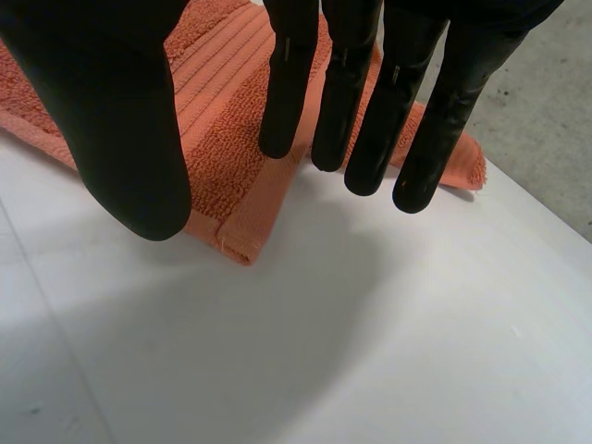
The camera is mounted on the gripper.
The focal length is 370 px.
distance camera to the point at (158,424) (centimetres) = 8.1
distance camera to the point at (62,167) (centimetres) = 11.9
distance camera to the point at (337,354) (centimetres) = 12.1
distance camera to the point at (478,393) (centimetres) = 14.1
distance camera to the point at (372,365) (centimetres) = 12.5
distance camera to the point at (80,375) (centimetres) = 8.1
